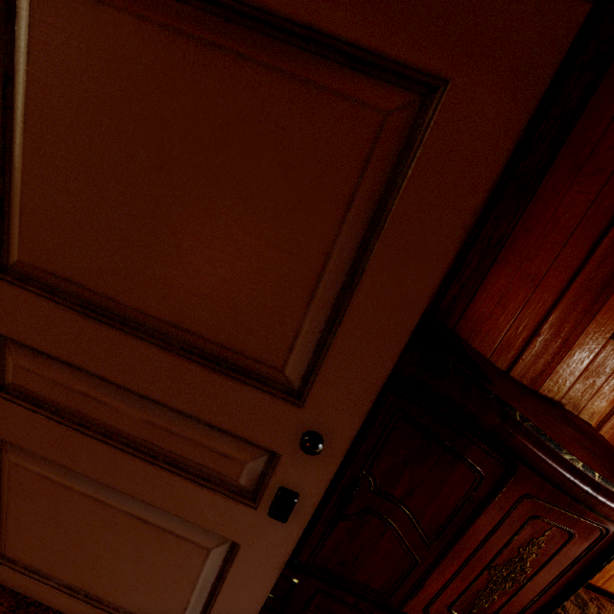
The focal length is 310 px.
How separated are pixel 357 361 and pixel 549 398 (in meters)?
1.19

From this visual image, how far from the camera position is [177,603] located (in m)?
1.03

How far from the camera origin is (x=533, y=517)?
92cm

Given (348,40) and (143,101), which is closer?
(348,40)

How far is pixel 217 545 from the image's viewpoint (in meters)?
0.92

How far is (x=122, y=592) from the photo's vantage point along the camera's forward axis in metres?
1.06

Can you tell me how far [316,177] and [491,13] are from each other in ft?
1.14

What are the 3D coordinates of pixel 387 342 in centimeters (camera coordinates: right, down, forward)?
(17, 8, 65)

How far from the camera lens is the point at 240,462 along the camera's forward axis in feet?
2.64

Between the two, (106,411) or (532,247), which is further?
(532,247)

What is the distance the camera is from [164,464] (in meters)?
0.86

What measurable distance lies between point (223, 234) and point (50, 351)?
58cm

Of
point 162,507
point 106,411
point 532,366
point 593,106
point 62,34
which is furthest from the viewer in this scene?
point 532,366

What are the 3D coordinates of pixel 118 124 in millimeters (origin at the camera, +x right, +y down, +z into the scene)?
(-367, -356, 597)

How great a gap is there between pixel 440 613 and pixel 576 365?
3.56ft

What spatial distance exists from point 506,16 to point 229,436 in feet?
3.25

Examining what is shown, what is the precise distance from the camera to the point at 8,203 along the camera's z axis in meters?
0.71

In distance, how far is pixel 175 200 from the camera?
0.62m

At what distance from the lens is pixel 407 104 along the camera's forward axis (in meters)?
0.52

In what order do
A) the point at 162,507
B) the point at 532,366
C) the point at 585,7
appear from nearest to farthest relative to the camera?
the point at 585,7, the point at 162,507, the point at 532,366

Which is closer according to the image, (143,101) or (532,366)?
(143,101)

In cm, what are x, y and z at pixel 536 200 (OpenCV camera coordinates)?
(84, -39, 113)

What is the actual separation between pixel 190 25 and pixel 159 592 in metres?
1.55
